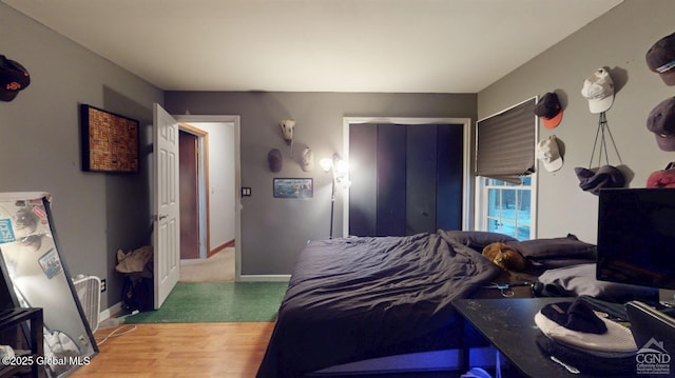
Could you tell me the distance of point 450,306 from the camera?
1387 mm

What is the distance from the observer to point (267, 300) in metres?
3.13

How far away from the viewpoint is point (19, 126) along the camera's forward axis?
75.5 inches

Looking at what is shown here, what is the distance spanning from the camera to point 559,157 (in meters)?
2.35

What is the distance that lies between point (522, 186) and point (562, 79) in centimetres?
106

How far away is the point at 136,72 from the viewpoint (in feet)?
9.98

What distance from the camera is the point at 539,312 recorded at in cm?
109

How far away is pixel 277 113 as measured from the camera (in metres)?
3.70

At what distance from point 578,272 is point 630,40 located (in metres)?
1.48

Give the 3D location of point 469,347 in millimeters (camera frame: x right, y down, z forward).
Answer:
(636, 765, 1390)

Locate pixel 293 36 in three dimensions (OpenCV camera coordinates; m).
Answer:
(-0.34, -1.19, 2.26)

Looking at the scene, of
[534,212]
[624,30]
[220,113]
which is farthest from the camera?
[220,113]

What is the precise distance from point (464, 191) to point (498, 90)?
4.13 ft

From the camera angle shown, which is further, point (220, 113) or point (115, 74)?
point (220, 113)

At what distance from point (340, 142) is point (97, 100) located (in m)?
2.47

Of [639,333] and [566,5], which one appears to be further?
[566,5]

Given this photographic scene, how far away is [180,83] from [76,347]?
271 centimetres

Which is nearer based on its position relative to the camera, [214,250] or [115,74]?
[115,74]

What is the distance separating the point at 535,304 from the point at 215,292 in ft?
10.5

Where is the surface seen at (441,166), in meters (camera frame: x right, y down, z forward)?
(1.34, -0.29, 3.74)

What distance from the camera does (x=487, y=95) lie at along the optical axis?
3.51 metres

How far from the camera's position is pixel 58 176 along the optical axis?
2195 millimetres

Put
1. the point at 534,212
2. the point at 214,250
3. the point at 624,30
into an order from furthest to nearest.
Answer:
the point at 214,250, the point at 534,212, the point at 624,30
